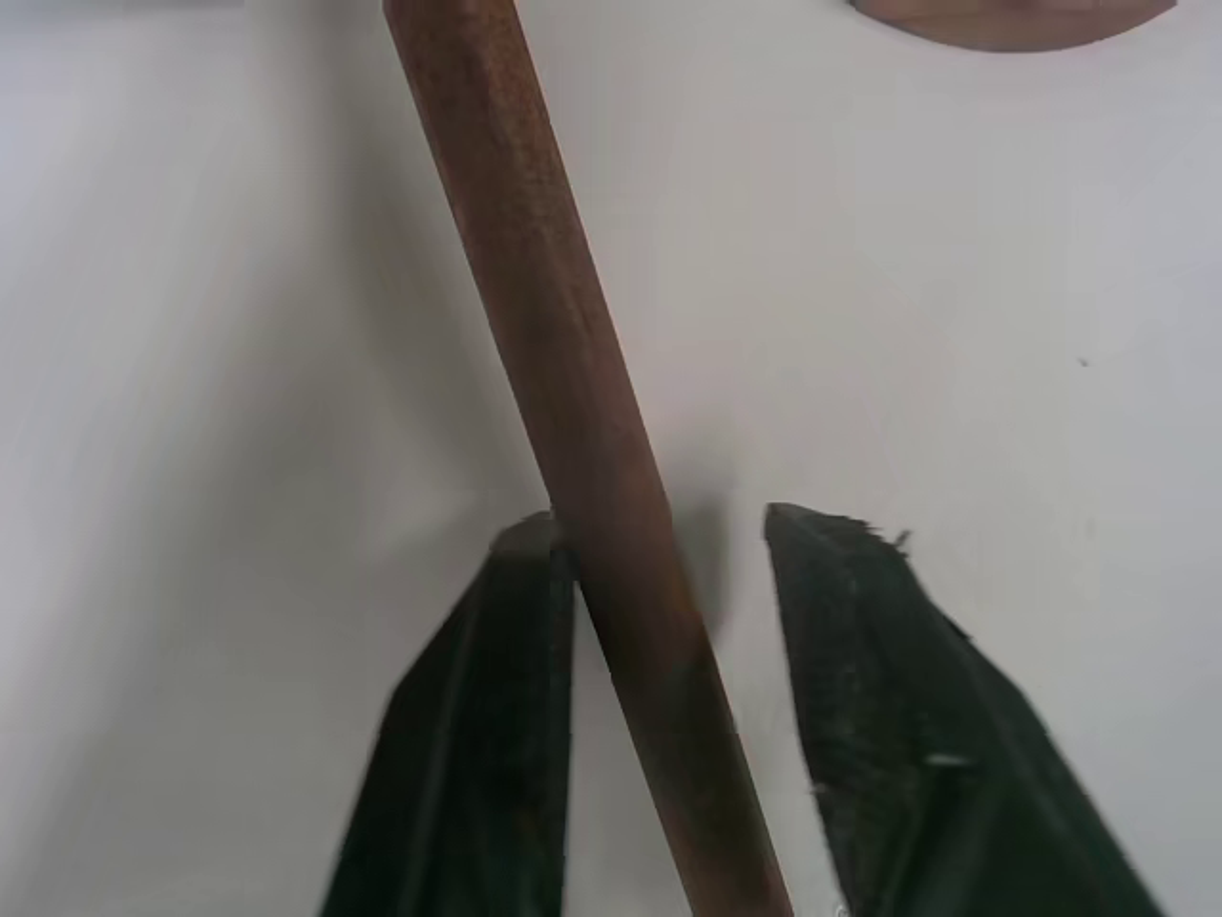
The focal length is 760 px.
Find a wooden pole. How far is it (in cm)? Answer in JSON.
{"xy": [464, 52], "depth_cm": 7.1}
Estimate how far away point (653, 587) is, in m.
0.09
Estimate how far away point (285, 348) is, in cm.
10.8
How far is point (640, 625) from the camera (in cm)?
8.5
